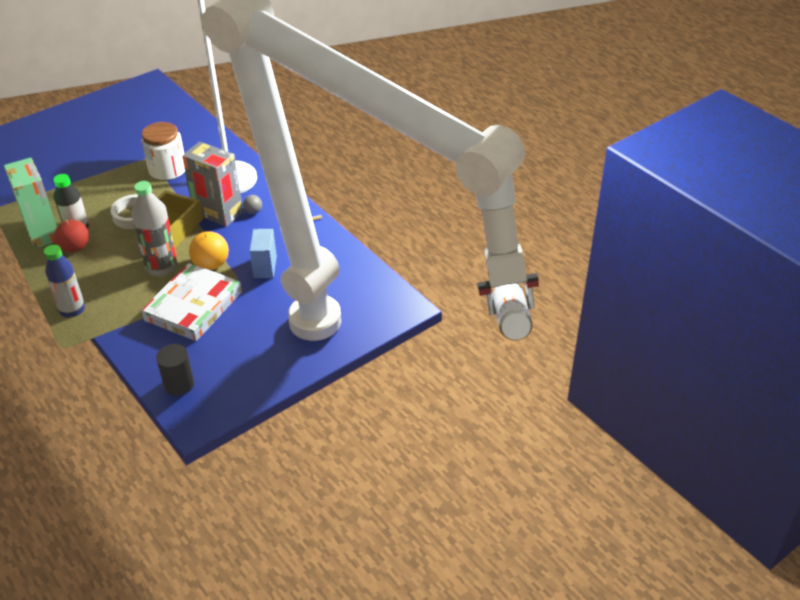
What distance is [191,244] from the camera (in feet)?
6.65

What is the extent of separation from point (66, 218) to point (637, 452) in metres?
1.62

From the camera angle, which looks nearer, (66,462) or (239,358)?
(239,358)

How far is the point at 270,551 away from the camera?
2548 mm

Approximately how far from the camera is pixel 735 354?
7.354ft

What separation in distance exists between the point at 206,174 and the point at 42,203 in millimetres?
346

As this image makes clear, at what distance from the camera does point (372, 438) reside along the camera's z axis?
2.81 meters

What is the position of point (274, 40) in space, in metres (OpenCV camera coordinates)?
(-0.193, -0.400, 1.513)

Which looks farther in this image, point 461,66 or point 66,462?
point 461,66

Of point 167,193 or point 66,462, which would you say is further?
point 66,462

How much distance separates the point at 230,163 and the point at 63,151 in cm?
54.5

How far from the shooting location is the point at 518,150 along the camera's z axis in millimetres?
1503

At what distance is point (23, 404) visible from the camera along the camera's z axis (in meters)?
2.92

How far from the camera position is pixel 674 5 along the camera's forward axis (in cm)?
468.2

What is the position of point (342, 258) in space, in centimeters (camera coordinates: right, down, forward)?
(-12.2, -8.8, 208.3)

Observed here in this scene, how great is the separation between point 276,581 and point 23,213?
109.9 cm

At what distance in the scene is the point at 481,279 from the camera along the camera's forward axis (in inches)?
129.74
